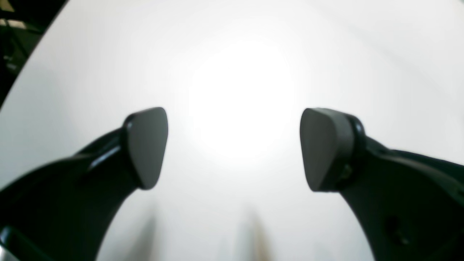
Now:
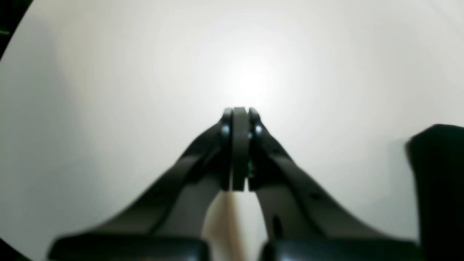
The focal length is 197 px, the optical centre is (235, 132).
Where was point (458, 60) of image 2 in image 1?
[414, 110]
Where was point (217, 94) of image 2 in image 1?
[222, 140]
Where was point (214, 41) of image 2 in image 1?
[217, 92]
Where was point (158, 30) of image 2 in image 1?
[166, 81]
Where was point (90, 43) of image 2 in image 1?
[101, 91]
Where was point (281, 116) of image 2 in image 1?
[278, 159]
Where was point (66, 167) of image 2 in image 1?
hidden
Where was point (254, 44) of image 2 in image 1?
[252, 95]
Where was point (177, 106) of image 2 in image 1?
[186, 151]
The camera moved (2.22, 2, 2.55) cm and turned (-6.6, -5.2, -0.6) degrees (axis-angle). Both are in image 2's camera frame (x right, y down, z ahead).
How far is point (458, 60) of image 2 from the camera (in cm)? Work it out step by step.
Match in image 1: (414, 110)
Lens distortion: too large to triangulate
Estimated depth ≈ 18.6 cm
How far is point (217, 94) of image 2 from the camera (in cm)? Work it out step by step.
Match in image 1: (222, 140)
Lens distortion: small
Corrected for the turn = (222, 140) rotated by (6.6, 5.2, 0.6) degrees = (240, 117)
Parallax in x = 240 − 217 = 23 px
Pixels from centre = 240 − 235 = 5 px
Depth = (focal length × move right − pixels from centre × move ahead) ÷ parallax = (197 × 2.22 − 5 × 2.55) ÷ 23 = (437.34 − 12.75) ÷ 23 = 424.59 ÷ 23 = 18.5 cm
